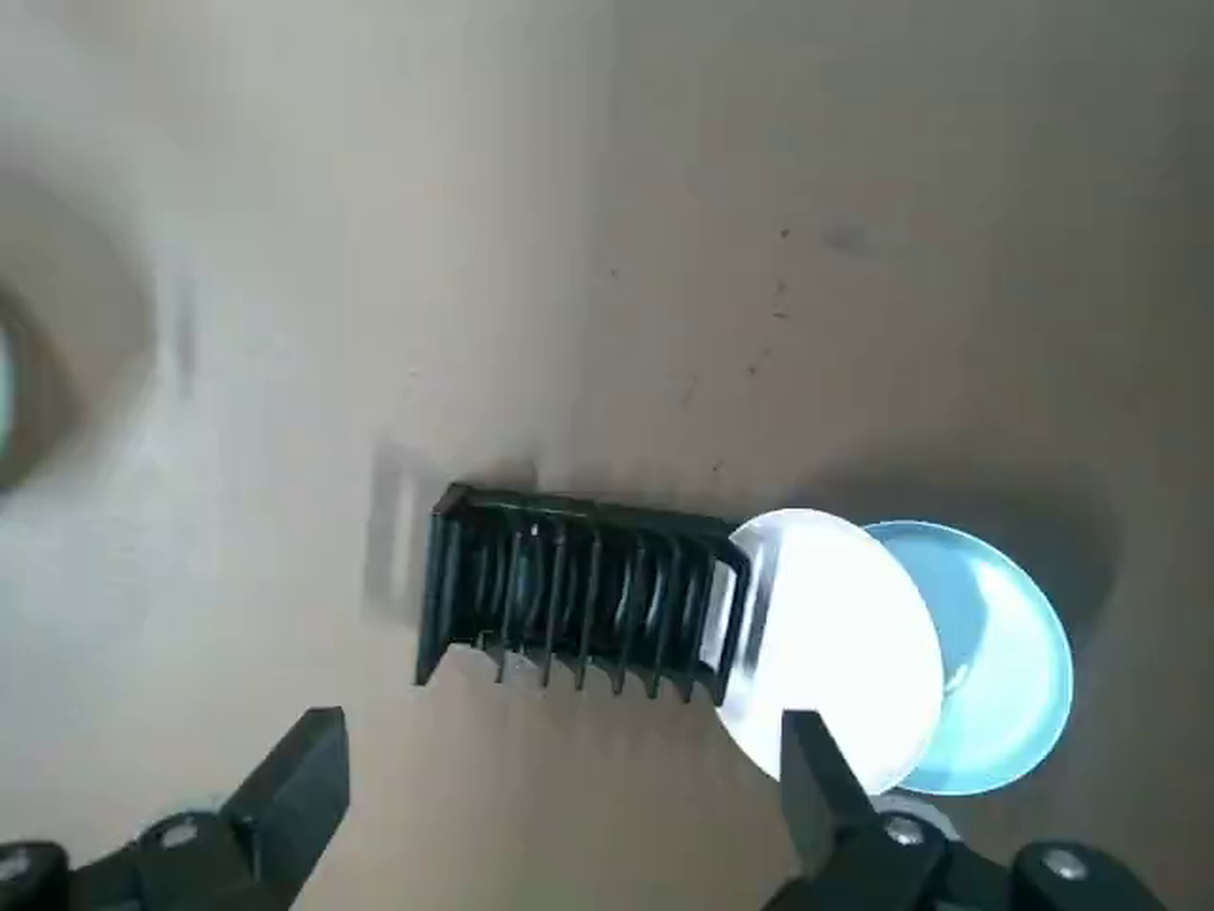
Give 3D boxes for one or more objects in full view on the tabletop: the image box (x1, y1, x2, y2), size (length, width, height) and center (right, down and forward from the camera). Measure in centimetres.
1. black dish rack: [415, 484, 751, 704], [21.4, 13.1, 7.3], [-1.2, 9.9, 51.1] cm

